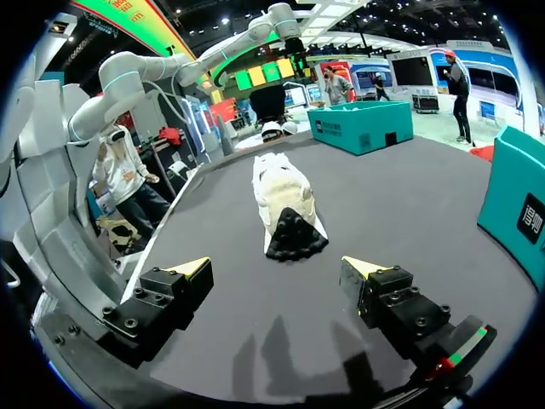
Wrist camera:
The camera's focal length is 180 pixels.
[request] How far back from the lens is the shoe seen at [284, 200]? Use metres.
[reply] 0.21 metres
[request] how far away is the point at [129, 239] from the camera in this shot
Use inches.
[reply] 56 inches
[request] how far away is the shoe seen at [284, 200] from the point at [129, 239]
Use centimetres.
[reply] 201 centimetres
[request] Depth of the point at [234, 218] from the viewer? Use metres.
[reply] 0.38 metres
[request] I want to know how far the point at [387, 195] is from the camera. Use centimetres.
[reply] 30 centimetres
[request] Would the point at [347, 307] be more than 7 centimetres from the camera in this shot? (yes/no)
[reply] yes
